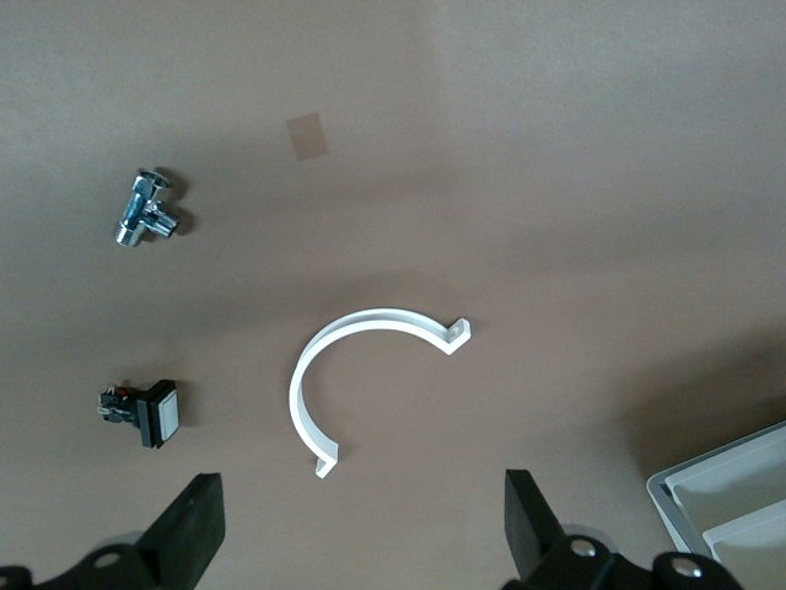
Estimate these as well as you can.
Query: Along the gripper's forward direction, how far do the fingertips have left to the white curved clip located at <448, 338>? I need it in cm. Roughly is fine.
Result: 23 centimeters
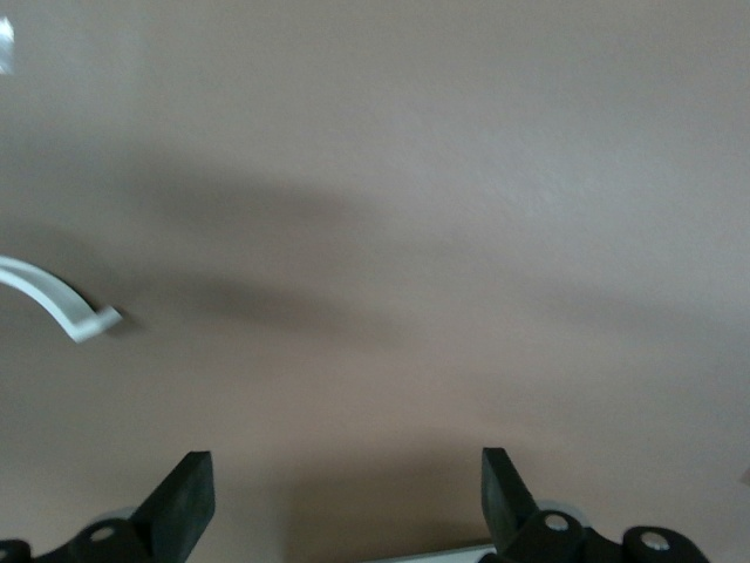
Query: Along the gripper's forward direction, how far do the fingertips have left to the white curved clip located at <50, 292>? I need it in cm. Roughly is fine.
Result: 16 centimeters
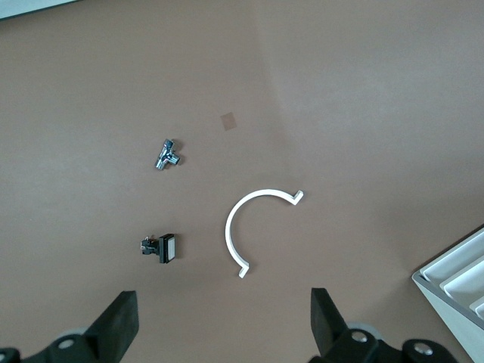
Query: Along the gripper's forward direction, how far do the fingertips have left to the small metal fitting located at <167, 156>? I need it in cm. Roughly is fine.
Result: 39 centimeters
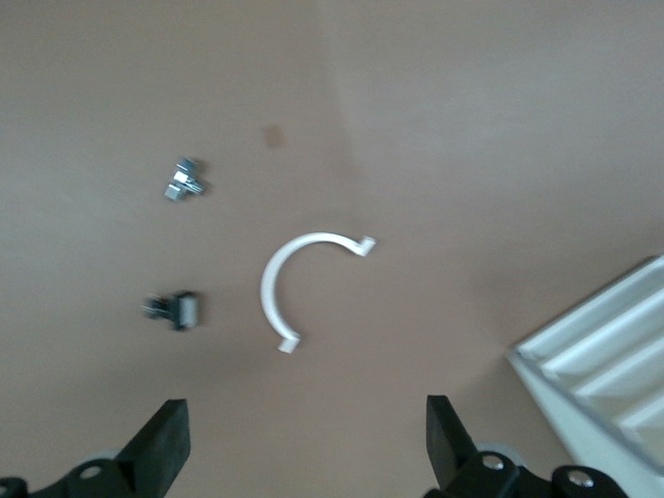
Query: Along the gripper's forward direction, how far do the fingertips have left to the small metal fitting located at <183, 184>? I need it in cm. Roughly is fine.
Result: 38 centimeters
